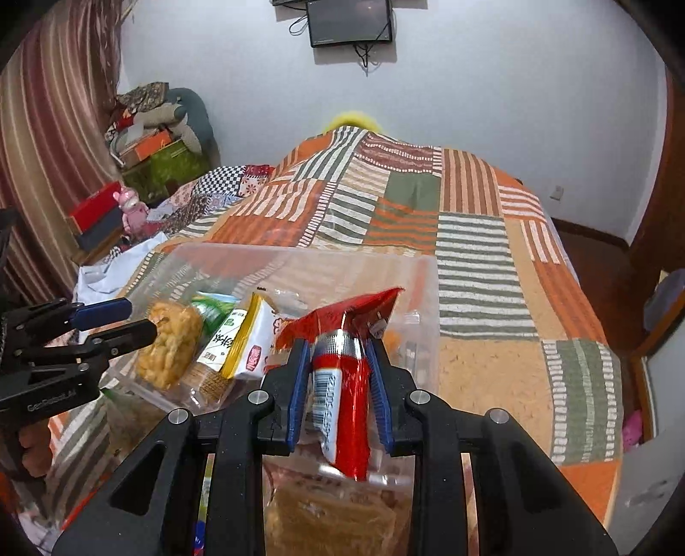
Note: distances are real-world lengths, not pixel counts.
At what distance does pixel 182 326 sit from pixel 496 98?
1520mm

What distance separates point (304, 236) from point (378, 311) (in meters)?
0.325

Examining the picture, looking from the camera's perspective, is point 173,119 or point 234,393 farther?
point 173,119

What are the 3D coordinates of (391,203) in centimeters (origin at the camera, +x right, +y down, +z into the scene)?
(10.4, -14.7, 46.1)

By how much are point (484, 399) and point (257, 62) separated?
1662 millimetres

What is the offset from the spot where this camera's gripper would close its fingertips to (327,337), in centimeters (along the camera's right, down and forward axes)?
(-0.4, -1.4, -2.0)

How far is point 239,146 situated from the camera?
144.9 centimetres

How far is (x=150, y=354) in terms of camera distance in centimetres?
18.0

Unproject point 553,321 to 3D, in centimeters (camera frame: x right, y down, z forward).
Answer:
(23.0, 3.9, 20.6)

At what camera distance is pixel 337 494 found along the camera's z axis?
0.134 metres

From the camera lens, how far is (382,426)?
71 mm

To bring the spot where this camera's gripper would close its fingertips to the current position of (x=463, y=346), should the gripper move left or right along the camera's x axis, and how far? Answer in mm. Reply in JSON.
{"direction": "right", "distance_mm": 116}

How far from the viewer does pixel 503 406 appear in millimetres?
152

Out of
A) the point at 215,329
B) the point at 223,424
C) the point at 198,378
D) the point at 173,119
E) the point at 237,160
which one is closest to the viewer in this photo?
the point at 223,424

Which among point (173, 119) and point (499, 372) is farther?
point (173, 119)

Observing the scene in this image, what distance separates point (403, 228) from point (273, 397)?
397mm

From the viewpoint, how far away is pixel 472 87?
0.903 meters

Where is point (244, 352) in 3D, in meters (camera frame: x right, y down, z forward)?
(-0.066, 0.050, 0.181)

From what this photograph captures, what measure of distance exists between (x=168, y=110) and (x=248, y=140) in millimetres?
577

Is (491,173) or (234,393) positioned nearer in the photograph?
(234,393)

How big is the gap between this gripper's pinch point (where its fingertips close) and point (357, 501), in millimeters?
106

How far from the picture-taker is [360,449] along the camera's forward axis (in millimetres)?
83

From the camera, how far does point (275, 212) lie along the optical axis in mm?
453

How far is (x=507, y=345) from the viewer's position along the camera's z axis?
0.201 m

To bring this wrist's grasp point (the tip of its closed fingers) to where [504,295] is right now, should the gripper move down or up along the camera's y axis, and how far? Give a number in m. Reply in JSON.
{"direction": "up", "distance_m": 0.023}

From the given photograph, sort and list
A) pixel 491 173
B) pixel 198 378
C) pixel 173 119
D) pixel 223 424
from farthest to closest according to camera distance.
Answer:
pixel 173 119 → pixel 491 173 → pixel 198 378 → pixel 223 424

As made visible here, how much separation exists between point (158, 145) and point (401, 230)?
58.96 inches
